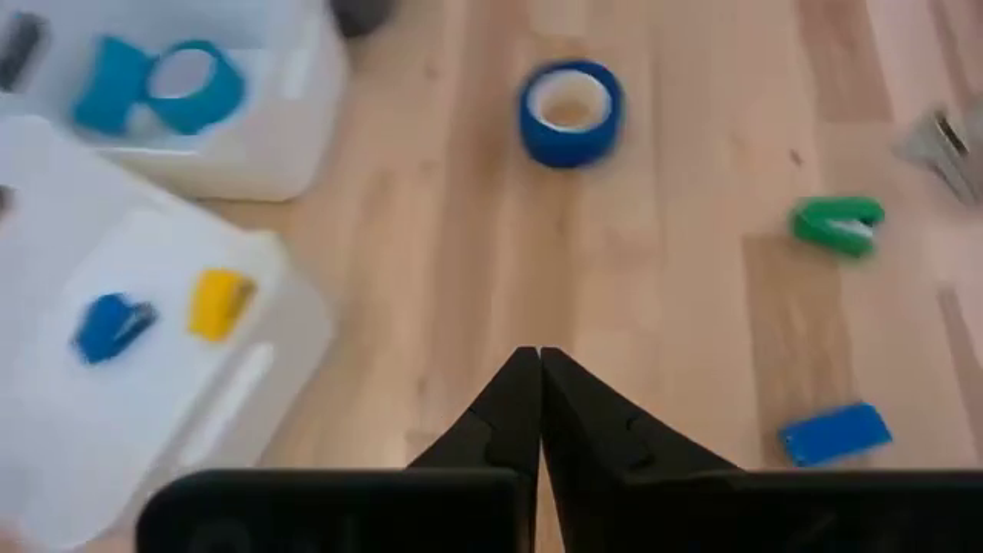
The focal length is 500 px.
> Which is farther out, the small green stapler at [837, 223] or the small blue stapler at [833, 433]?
the small green stapler
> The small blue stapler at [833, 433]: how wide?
2.0 cm
